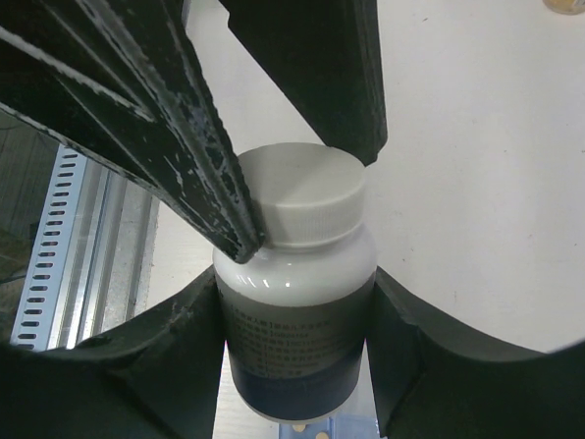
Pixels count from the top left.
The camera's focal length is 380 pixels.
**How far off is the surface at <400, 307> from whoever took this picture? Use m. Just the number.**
0.097

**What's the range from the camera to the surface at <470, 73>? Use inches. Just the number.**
15.0

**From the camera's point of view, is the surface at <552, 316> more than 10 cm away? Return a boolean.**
True

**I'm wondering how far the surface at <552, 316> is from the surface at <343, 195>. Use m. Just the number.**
0.290

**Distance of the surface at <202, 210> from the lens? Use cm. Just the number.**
8.6

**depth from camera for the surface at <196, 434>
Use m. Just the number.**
0.097

